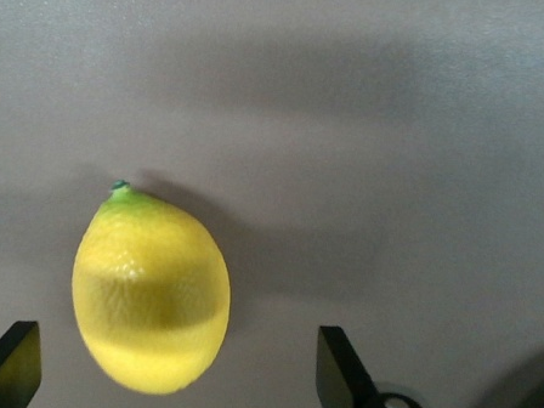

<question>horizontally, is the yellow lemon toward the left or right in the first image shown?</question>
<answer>left</answer>
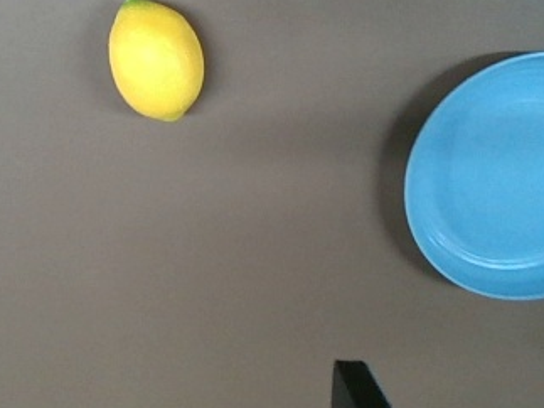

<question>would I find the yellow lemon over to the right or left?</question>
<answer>left</answer>
